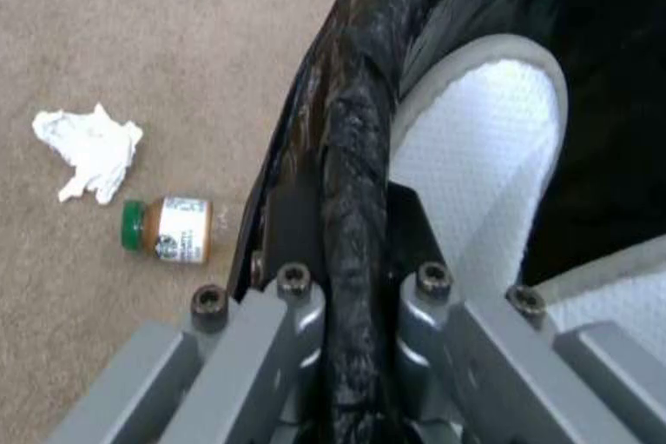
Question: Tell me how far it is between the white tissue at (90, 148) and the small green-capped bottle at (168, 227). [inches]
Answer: About 5.2 in

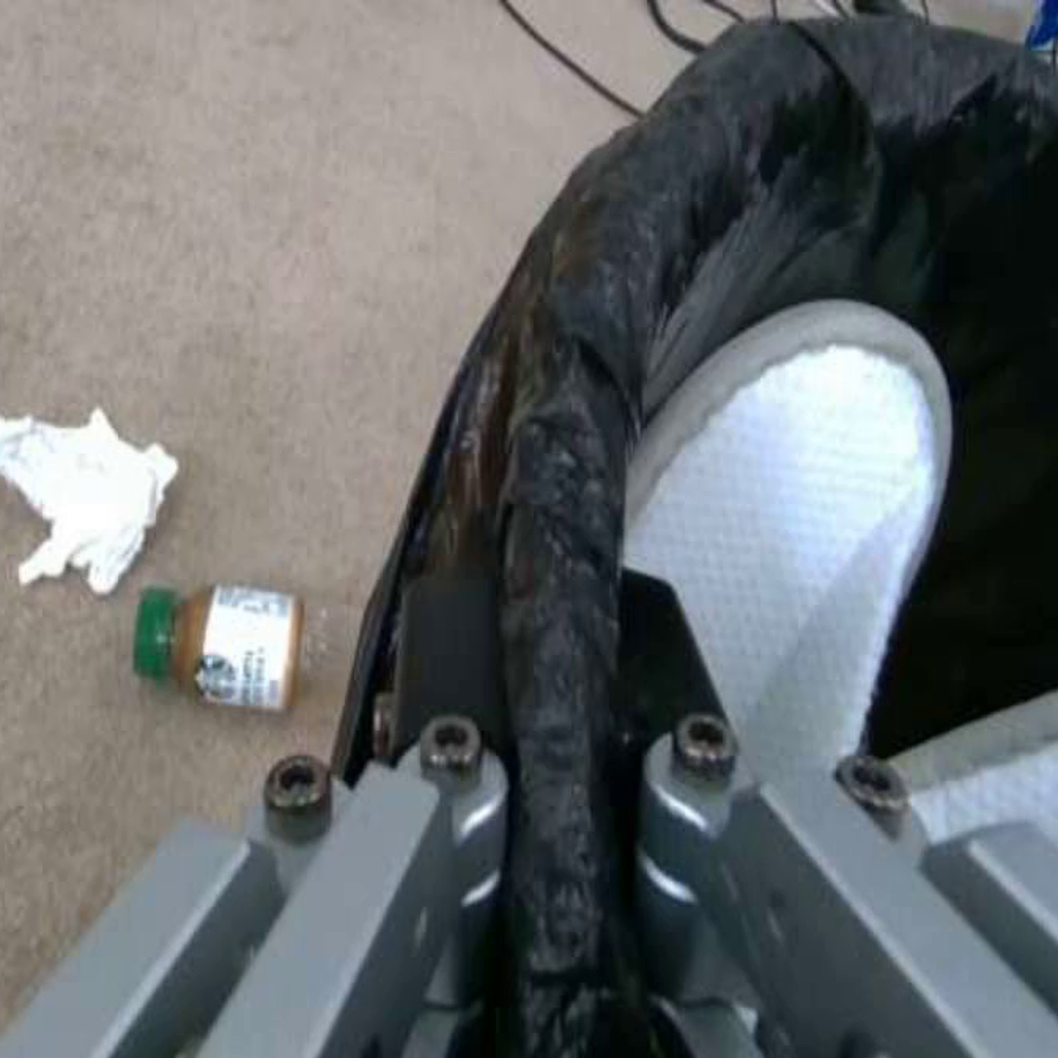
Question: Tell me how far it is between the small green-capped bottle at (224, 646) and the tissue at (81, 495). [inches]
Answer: About 5.1 in

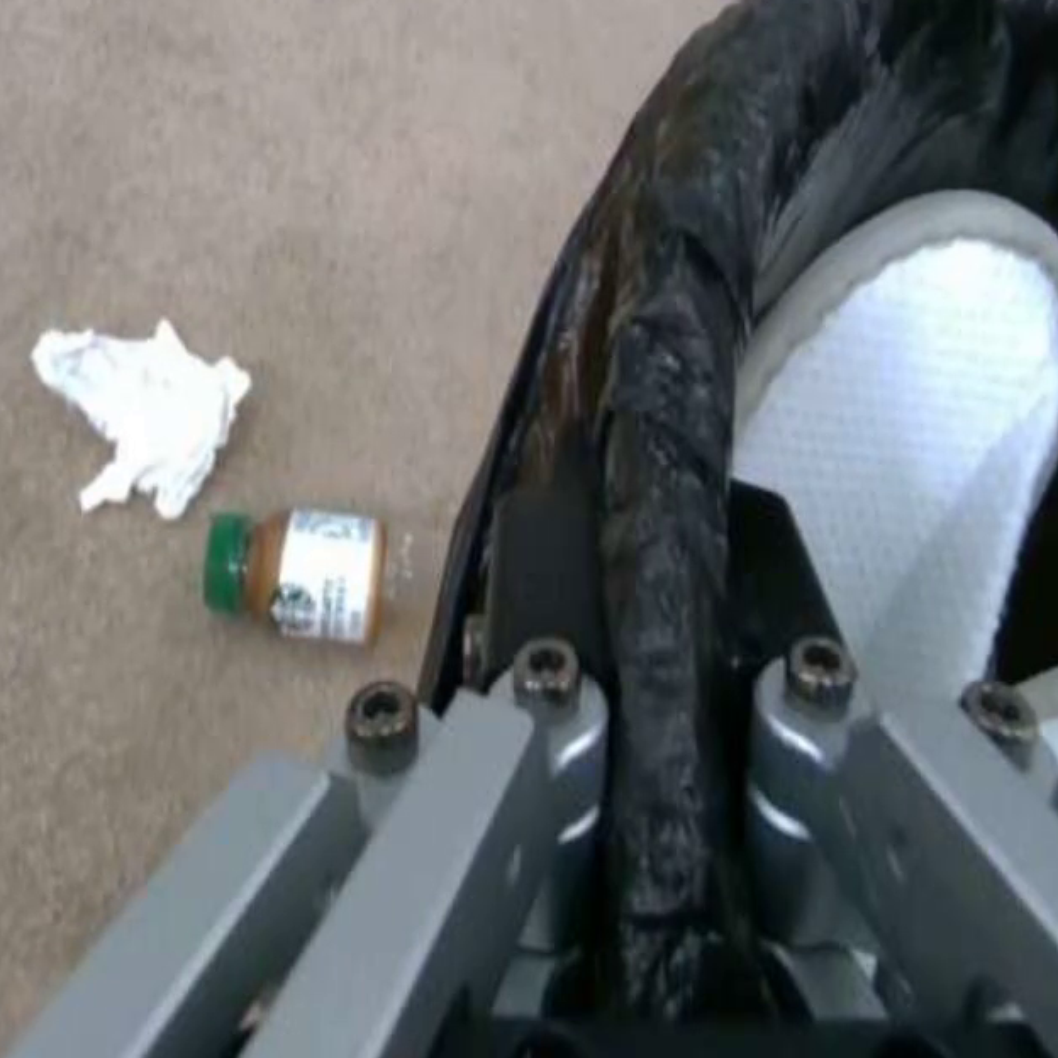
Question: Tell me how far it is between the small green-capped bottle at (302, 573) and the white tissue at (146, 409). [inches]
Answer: About 5.2 in

